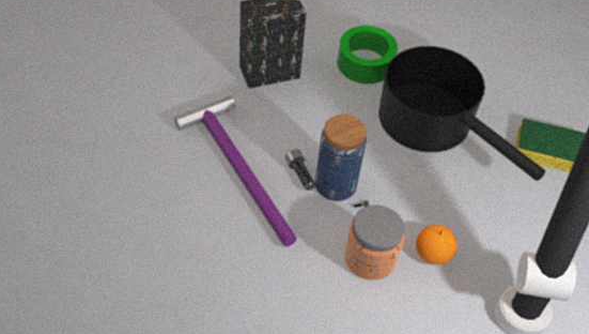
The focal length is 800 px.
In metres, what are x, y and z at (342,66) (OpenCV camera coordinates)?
(0.090, -0.187, 1.500)

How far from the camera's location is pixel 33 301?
118.1 centimetres

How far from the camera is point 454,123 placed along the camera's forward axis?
135.2 cm

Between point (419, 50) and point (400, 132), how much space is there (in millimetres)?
159

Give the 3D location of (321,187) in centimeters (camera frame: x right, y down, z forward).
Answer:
(4.4, 3.4, 131.5)

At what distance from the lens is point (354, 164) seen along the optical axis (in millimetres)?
1254

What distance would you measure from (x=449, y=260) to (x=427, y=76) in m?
0.395

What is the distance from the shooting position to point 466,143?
4.675 feet

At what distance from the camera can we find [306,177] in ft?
4.357

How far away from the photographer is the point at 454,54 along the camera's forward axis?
4.691 feet

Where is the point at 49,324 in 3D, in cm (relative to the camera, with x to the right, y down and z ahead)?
(-36.1, 23.3, 116.0)

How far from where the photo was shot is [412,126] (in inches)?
53.75

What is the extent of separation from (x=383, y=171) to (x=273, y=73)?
27.6 cm

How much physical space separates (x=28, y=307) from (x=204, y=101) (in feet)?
1.610

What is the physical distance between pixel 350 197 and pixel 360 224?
143 millimetres

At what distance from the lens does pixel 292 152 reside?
4.428 feet

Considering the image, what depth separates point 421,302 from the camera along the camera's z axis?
4.023ft
